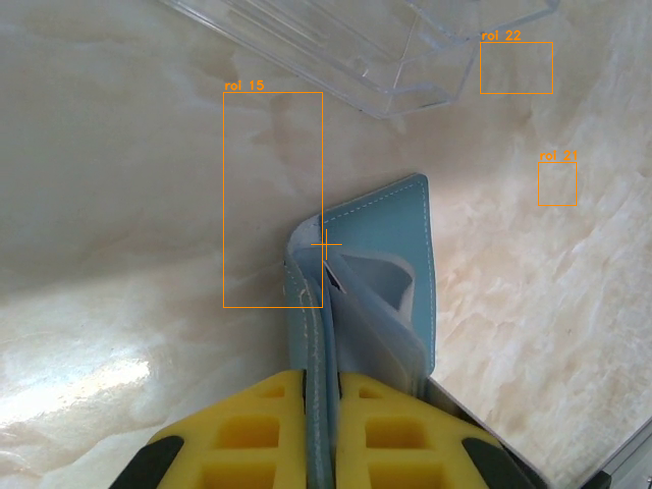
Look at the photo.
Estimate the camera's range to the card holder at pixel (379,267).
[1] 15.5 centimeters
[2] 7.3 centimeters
[1] 15.5 centimeters

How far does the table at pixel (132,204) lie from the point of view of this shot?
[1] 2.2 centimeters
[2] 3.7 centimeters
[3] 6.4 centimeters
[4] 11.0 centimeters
[4] 11.0 centimeters

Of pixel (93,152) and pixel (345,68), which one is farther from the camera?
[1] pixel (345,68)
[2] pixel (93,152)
[1] pixel (345,68)

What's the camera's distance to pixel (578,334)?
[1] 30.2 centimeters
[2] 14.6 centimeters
[1] 30.2 centimeters

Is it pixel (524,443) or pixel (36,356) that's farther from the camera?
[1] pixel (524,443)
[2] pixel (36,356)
[1] pixel (524,443)

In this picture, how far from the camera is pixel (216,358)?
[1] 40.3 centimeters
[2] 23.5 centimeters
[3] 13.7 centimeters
[3] 13.7 centimeters

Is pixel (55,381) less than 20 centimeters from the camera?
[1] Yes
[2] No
[1] Yes

